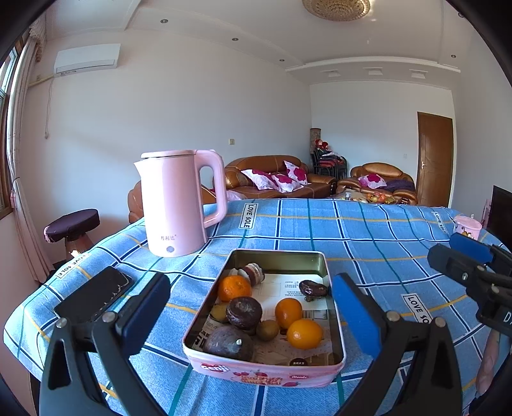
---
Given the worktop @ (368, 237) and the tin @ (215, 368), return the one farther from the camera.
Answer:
the worktop
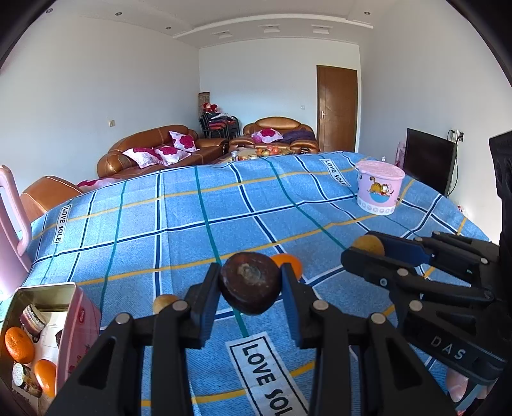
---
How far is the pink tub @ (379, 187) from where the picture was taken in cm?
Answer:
approx. 29.0 centimetres
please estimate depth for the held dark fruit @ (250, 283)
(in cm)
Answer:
approx. 10.2 centimetres
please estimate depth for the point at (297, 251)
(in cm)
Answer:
approx. 24.2 centimetres
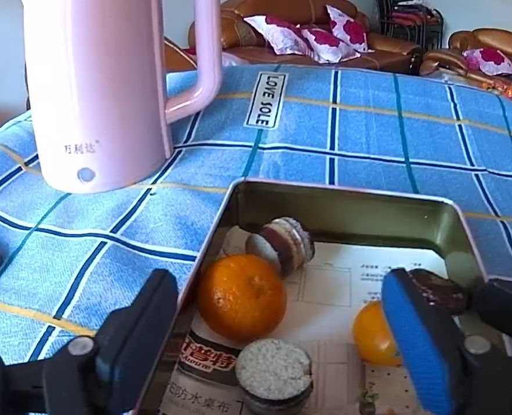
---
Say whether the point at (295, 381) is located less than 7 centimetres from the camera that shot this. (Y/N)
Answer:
N
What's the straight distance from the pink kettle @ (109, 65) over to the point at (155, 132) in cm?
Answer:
approx. 8.1 centimetres
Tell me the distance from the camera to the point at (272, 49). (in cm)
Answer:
approx. 214.3 centimetres
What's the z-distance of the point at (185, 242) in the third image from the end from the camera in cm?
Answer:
approx. 38.7 centimetres
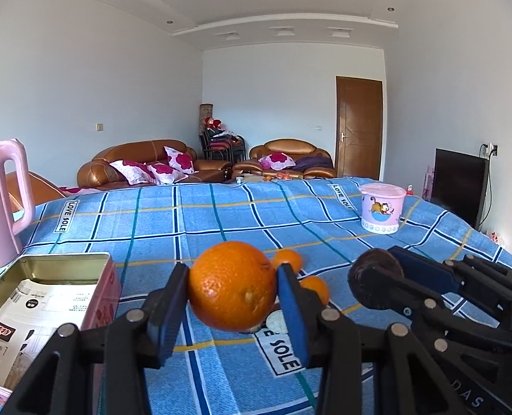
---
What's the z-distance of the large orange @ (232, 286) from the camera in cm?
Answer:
approx. 10.0 centimetres
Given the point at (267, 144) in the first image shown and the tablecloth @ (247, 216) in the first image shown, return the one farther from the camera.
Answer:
the point at (267, 144) in the first image shown
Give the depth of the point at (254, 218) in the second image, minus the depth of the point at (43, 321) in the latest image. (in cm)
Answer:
15.1 centimetres
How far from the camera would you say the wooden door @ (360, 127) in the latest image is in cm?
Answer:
approx. 391.1 centimetres
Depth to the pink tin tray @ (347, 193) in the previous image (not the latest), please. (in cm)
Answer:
approx. 22.1 centimetres
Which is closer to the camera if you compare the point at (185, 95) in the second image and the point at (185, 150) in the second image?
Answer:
the point at (185, 150) in the second image
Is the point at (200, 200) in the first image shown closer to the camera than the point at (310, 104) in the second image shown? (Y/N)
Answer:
Y
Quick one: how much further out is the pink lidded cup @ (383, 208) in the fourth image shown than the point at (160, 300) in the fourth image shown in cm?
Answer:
approx. 33.4 centimetres
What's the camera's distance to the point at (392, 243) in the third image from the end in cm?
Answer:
approx. 11.7 centimetres
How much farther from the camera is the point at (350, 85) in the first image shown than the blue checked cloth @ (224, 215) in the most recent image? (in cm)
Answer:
280.8 centimetres
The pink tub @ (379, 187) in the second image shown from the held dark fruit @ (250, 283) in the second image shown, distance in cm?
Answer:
approx. 30.9 centimetres
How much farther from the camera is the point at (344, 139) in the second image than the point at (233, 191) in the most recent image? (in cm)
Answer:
313.3 centimetres
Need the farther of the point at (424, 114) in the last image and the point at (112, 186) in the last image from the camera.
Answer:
the point at (424, 114) in the last image
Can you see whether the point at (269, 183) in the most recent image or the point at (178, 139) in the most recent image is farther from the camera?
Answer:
the point at (178, 139) in the most recent image
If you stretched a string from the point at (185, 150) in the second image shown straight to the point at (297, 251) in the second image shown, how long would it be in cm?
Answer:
approx. 279.1 centimetres
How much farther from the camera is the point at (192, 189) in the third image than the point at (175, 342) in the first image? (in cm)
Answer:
11.1 centimetres
